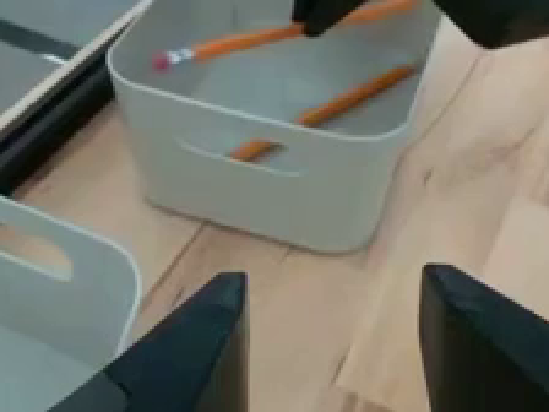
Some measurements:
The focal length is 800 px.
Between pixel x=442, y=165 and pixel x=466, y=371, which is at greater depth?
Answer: pixel x=442, y=165
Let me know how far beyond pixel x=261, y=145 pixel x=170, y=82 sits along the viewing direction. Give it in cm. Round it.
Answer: 8
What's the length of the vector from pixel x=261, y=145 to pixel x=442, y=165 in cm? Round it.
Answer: 12
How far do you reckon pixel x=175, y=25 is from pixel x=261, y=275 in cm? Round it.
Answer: 15
